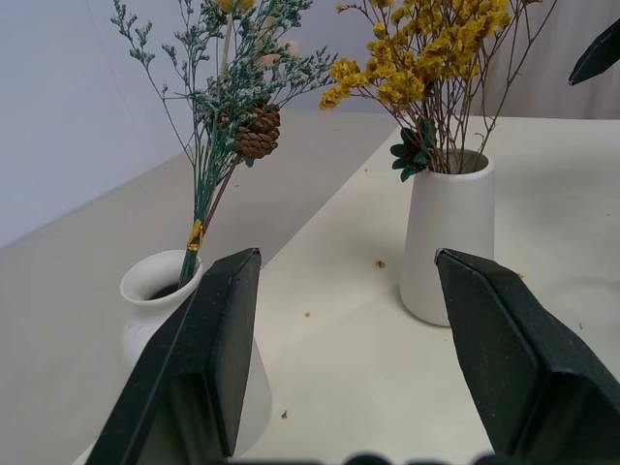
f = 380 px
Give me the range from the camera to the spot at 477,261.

9.0cm

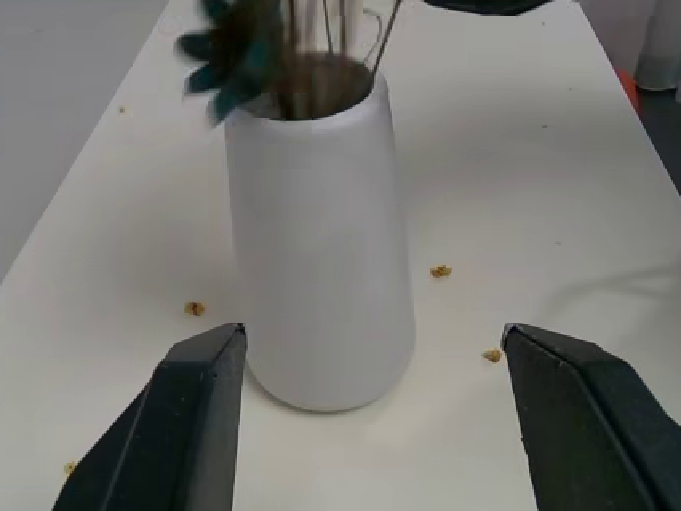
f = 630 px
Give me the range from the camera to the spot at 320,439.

24.3cm

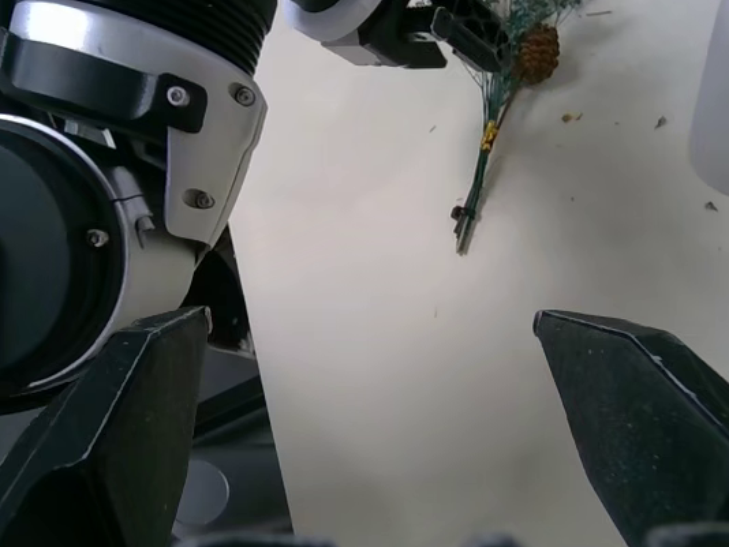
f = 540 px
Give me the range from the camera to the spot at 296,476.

27.4cm

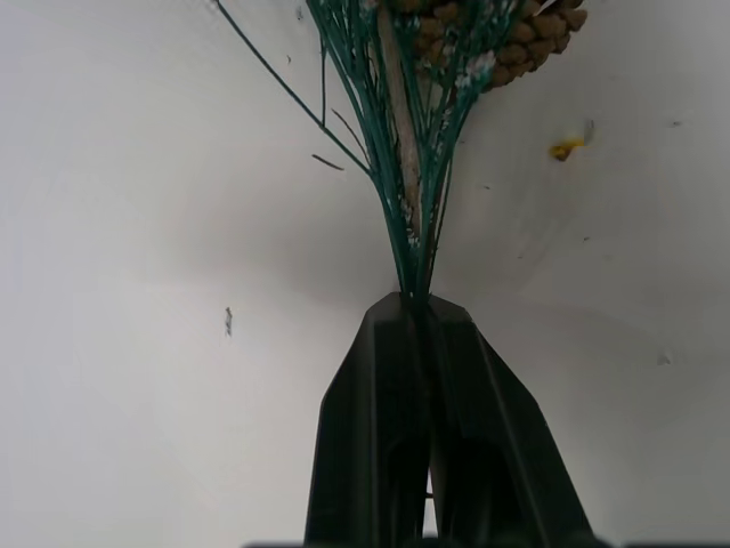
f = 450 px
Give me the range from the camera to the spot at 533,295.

10.6cm

